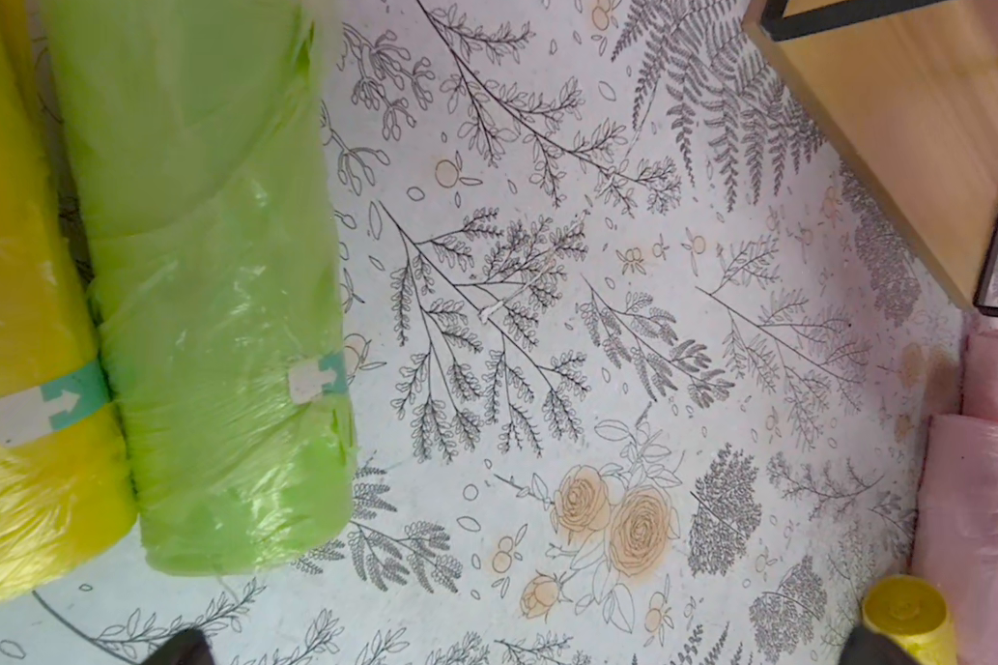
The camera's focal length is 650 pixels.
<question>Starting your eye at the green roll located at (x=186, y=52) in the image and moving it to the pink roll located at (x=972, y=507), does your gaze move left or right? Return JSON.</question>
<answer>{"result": "right"}</answer>
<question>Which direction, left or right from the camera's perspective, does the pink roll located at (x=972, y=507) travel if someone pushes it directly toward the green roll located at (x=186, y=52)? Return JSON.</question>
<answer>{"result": "left"}</answer>
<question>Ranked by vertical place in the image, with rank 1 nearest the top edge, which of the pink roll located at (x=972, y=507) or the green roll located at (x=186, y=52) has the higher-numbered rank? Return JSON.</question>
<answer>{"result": "the pink roll"}</answer>
